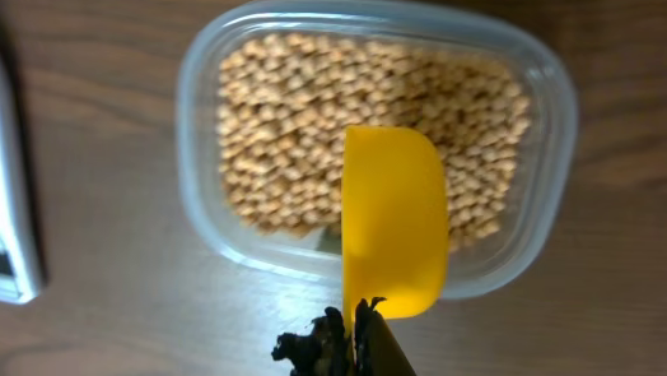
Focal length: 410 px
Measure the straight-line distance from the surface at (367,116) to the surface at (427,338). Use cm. 17 cm.
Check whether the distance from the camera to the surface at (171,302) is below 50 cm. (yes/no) Yes.
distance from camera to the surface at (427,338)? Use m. 0.27 m.
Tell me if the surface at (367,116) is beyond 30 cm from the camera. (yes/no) No.
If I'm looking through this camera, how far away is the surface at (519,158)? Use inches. 7 in.
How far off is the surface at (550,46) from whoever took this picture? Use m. 0.21 m.
